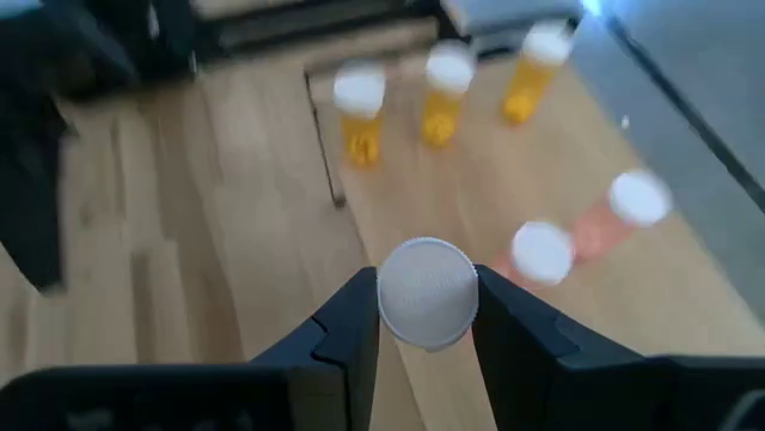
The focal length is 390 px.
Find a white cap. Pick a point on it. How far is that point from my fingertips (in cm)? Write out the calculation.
Where the fingertips would meet: at (427, 283), depth: about 10.9 cm
White cap: at (426, 275), depth: about 9.4 cm
Forward = object depth - fingertip depth = 9.4 - 10.9 = -1.5 cm
Right of the fingertips: about -0.2 cm
Down from the fingertips: about -0.4 cm
Distance = sqrt(forward^2 + right^2 + down^2) = sqrt((-1.5)^2 + (-0.2)^2 + (-0.4)^2) = 1.6 cm
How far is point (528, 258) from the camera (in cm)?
16.3
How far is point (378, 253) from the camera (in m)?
0.23
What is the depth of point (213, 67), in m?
0.47
